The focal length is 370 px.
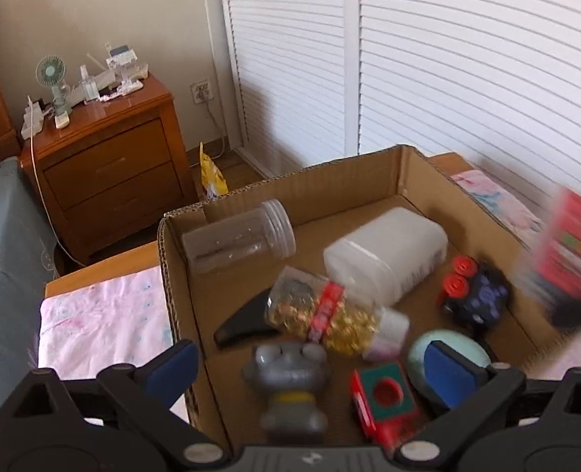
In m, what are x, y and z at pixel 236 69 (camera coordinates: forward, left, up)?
(1.309, 0.214, 0.644)

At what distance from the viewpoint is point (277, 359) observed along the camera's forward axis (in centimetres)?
21.3

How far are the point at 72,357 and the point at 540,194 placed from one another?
2.053 feet

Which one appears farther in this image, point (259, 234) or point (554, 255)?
point (259, 234)

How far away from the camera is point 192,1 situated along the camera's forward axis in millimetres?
1130

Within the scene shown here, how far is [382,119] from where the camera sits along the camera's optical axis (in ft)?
2.339

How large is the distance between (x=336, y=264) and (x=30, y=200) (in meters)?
0.952

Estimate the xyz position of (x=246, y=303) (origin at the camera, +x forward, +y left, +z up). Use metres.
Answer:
(0.303, 0.037, -0.056)

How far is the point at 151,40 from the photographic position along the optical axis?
3.750 feet

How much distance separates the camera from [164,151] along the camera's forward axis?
1.039 metres

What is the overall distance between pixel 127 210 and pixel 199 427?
1.038 m

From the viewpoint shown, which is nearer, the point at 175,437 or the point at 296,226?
the point at 175,437

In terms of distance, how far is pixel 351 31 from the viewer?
26.01 inches

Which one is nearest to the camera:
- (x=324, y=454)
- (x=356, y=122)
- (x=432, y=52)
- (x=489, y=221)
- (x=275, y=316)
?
(x=324, y=454)

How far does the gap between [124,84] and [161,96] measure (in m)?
0.213

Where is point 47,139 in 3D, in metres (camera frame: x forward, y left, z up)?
(0.852, 0.689, 0.281)

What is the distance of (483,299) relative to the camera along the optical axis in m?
0.241

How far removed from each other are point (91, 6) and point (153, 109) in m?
0.529

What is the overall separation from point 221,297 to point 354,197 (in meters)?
0.166

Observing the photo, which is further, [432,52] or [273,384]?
[432,52]

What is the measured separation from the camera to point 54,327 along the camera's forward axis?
313 millimetres

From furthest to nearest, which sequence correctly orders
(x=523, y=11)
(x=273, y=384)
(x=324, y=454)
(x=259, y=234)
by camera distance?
1. (x=523, y=11)
2. (x=259, y=234)
3. (x=273, y=384)
4. (x=324, y=454)

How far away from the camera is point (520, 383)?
7.6cm
